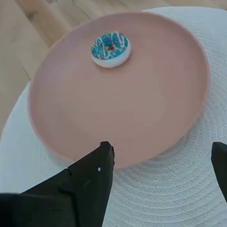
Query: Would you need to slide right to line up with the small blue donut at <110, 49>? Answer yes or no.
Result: no
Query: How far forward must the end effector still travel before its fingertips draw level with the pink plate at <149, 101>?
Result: 0.117 meters more.
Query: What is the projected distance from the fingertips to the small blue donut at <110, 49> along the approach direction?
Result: 0.157 meters in the pointing direction.
